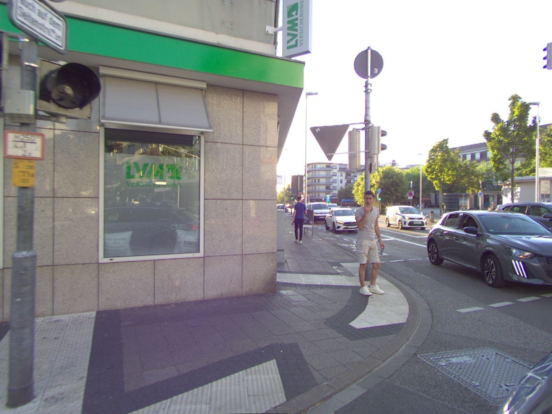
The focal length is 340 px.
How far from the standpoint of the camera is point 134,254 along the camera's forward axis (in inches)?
194

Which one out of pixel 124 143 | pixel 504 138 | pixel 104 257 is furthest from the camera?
pixel 504 138

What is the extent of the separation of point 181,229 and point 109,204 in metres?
1.08

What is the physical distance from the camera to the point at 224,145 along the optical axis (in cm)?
541

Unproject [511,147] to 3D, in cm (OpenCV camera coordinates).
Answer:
(1511, -370, 2258)

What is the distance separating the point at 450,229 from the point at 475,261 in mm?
1308

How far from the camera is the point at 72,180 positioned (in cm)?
448

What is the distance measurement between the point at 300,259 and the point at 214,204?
458 centimetres

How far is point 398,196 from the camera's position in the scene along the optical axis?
174ft

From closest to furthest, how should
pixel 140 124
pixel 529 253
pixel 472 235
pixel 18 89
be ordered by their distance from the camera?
pixel 18 89 → pixel 140 124 → pixel 529 253 → pixel 472 235

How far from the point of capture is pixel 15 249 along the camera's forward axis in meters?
4.19

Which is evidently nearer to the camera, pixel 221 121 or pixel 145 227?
pixel 145 227

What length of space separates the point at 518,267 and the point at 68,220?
741 cm

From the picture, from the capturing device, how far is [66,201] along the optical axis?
4444 mm

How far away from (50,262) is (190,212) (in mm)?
1938

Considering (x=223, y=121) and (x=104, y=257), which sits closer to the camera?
(x=104, y=257)

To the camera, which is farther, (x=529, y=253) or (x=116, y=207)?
(x=529, y=253)

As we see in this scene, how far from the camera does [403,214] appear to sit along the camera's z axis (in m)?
22.4

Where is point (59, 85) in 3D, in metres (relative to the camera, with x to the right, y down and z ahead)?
(-1.72, -0.93, 2.64)

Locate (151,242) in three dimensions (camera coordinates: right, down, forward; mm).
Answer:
(-1834, 504, 4966)

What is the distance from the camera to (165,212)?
5.06 metres

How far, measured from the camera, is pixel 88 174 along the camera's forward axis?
4.57m

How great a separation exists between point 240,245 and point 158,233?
1.32 metres
